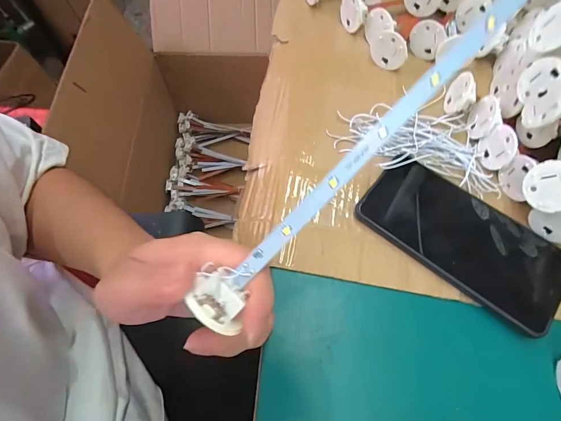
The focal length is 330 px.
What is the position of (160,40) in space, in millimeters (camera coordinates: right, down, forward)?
(-367, -526, 1054)

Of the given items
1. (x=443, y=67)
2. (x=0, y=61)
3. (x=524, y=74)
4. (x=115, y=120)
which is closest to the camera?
(x=443, y=67)

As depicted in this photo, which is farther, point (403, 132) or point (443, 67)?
point (403, 132)

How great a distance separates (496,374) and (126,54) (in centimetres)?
111.0

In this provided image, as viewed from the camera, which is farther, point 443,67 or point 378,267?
point 378,267

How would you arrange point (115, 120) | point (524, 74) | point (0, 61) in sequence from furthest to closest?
point (115, 120) > point (0, 61) > point (524, 74)

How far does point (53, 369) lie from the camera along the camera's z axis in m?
0.297

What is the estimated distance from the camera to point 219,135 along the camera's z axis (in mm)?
1171

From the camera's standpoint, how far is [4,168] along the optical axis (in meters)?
0.264

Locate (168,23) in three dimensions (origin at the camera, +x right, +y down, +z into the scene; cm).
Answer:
(-32.8, -55.3, 100.4)

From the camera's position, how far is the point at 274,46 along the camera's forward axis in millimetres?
382

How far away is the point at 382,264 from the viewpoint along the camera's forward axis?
265 millimetres

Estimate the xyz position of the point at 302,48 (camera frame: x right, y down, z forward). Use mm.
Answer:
(25, -183, 378)

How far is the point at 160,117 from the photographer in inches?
44.71

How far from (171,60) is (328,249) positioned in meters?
0.934

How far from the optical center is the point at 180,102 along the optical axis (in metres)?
1.113

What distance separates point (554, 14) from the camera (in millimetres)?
258

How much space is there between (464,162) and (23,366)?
0.396 m

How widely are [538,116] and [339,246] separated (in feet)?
0.604

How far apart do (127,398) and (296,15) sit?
466mm

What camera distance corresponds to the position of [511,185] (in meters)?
0.283

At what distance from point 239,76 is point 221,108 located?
0.142 metres

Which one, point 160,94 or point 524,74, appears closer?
point 524,74
